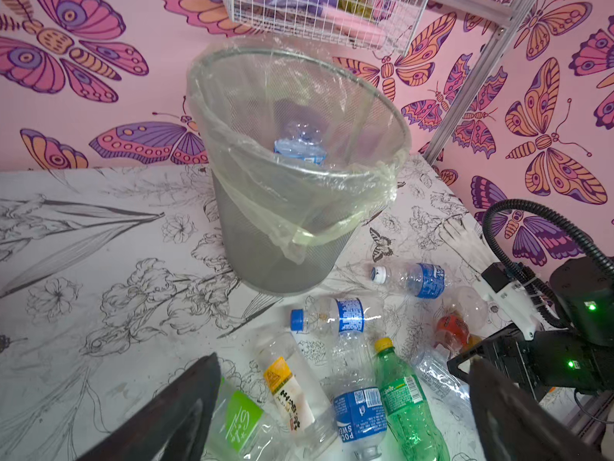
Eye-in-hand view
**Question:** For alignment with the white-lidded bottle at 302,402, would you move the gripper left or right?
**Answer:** left

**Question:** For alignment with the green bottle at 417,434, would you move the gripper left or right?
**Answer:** right

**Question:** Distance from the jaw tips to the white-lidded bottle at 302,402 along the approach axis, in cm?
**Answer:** 13.0 centimetres

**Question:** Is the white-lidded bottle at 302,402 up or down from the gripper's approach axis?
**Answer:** down

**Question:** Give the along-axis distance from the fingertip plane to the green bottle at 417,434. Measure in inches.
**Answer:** 4.8 inches

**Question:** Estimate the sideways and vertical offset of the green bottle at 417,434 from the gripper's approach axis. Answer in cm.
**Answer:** right by 9.4 centimetres, down by 28.9 centimetres

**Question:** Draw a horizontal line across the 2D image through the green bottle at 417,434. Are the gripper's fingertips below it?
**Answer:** no

